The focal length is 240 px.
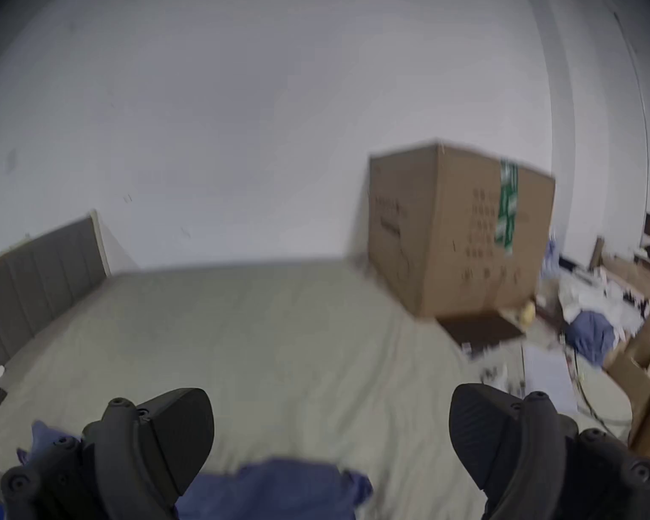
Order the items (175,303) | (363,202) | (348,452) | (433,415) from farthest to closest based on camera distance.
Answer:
(363,202) > (175,303) > (433,415) > (348,452)

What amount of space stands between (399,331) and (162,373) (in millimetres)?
622

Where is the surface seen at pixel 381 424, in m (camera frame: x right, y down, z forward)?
(0.100, 0.289, 0.355)

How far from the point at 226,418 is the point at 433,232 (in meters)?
0.635

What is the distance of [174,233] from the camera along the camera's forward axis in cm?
108.9

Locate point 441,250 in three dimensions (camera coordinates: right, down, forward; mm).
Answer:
(316, -29, 609)

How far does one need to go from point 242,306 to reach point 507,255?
0.879 meters

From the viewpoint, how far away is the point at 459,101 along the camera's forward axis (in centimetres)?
98.3

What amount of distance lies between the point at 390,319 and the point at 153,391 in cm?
64.9

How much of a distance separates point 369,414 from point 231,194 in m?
1.050

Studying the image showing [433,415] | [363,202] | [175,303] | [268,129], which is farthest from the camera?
[363,202]

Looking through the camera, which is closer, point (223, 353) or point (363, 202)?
point (223, 353)

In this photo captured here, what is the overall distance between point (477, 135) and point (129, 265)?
2079mm

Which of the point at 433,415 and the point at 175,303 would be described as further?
the point at 175,303

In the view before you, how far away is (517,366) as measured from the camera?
0.446m

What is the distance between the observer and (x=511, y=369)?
1.447 ft

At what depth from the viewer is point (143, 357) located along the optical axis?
48.0 centimetres

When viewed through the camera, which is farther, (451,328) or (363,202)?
(363,202)

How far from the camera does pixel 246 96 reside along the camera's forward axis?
0.913 m

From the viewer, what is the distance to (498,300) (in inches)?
27.19

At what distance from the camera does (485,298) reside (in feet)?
2.228

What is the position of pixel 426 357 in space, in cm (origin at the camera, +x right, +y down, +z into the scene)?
(24.8, 23.3, 52.0)

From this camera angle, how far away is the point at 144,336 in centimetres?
56.6
